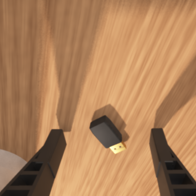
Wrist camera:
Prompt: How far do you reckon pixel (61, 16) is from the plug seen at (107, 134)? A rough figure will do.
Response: I'd say 4 in.

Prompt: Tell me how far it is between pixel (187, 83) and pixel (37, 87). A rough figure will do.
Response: 4 in

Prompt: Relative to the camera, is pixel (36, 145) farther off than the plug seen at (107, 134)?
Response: Yes.

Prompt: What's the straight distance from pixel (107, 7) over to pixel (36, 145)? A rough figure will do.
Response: 5 in or so.

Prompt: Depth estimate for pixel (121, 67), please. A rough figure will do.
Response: Pixel (121, 67) sits about 4 in away.

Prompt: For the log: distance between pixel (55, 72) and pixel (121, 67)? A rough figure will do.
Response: It's about 2 in.

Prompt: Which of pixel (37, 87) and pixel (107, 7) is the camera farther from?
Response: Pixel (37, 87), I'd say.

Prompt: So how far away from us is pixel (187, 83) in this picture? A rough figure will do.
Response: Approximately 4 in.

